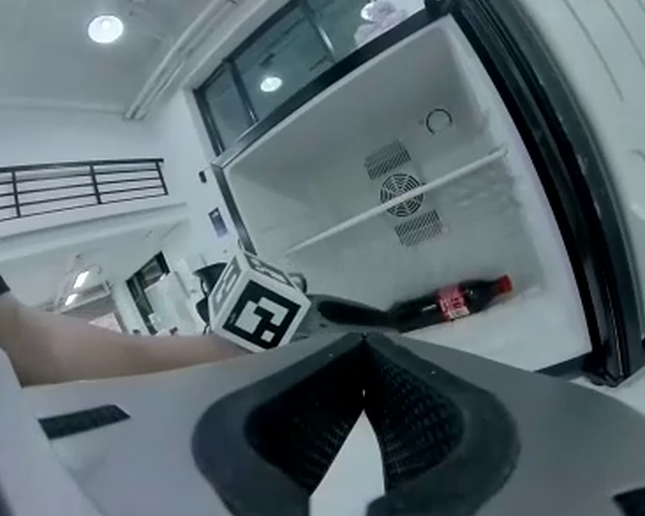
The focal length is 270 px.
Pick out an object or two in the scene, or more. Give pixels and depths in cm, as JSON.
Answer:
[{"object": "bottle", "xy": [457, 298], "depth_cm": 44.6}]

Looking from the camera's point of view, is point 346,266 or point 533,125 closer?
point 533,125

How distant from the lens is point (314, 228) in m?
0.526

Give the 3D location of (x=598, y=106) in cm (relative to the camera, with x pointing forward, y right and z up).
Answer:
(12.7, 23.0, 11.8)

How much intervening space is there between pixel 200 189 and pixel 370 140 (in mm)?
4328

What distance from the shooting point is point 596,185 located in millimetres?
142

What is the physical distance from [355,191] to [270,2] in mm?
4276

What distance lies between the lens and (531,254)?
379 mm

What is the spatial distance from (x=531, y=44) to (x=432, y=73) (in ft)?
0.576

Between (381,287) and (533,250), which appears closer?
(533,250)

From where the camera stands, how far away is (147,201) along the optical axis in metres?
4.002

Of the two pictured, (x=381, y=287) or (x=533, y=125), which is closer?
(x=533, y=125)

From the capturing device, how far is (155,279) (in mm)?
4910

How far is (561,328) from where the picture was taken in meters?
0.268

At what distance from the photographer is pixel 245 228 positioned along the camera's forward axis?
41.1 cm

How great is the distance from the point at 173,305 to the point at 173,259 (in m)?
0.869

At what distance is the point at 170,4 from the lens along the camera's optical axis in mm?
2611

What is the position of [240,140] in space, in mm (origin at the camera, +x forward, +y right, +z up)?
(368, -127, 171)
